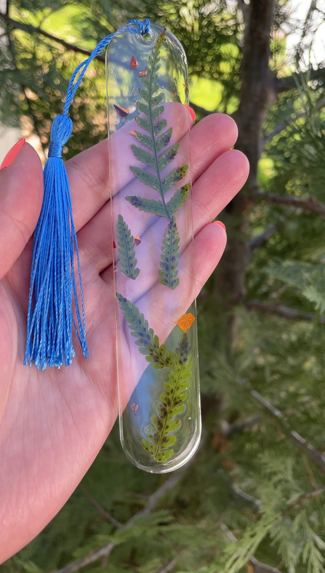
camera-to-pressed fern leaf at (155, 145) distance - 18.6 centimeters
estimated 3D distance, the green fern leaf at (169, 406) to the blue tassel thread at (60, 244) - 6.3 centimeters
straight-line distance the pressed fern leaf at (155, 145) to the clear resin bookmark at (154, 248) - 3.5 centimeters
